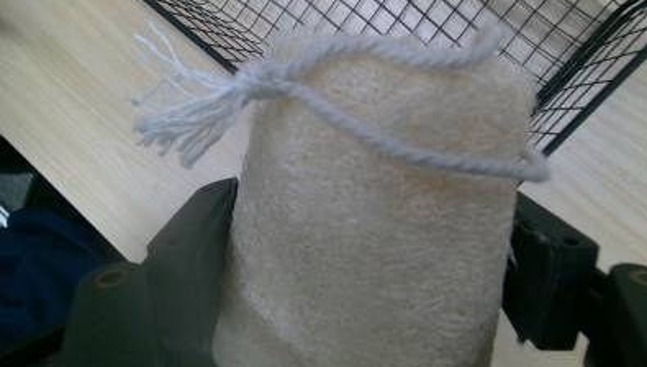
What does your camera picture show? It shows a beige loofah-like pad with a pale cord between my gripper's fingers, near a black wire basket.
I want to know how far pixel (297, 241) is from pixel (153, 226). (Unit: inches) The distance is about 10 in.
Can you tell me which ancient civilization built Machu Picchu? The Inca
the depth at pixel (297, 241) in inches? It's 3 in away.
How far from the loofah located at (367, 230) is pixel (493, 220) in inches? My estimate is 1 in.
How much distance separates the camera from pixel (480, 274) in inches? Approximately 3 in.
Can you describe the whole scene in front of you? My dark gripper fingers are on either side of a beige, fibrous pad that looks like a loofah, with a loop of pale cord tied in a knot with a frayed end. Behind it is a black wire basket on a light wood-grain surface. Something dark blue, like fabric, is visible at the lower left.
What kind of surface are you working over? A light wood-grain tabletop
